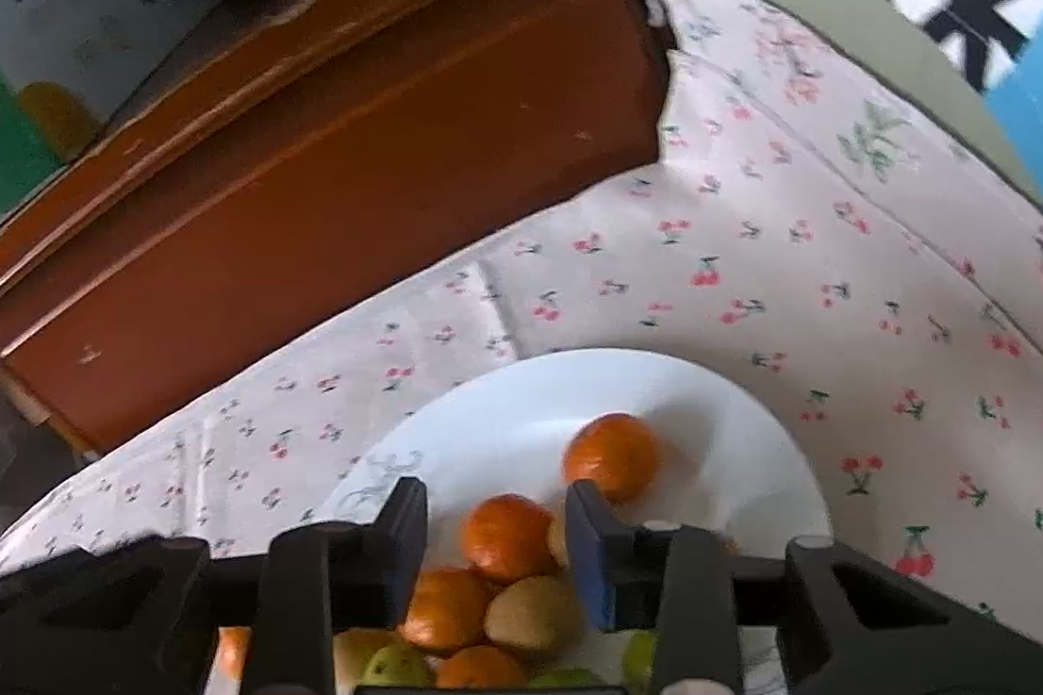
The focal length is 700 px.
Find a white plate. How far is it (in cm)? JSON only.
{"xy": [736, 477], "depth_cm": 21.6}
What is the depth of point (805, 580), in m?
0.07
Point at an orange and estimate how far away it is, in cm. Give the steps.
Position in the image: (506, 528)
Opposite edges: (502, 495), (510, 583)
Apparent size = √((510 - 502)² + (583 - 495)²) = 88 px
Real size ≈ 2.9 cm
Distance from the camera = focal length × real size / apparent size = 700 × 2.9 / 88 = 23.1 cm
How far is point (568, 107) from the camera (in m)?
0.34
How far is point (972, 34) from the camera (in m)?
0.12
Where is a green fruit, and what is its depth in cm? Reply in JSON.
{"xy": [396, 664], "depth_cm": 20.2}
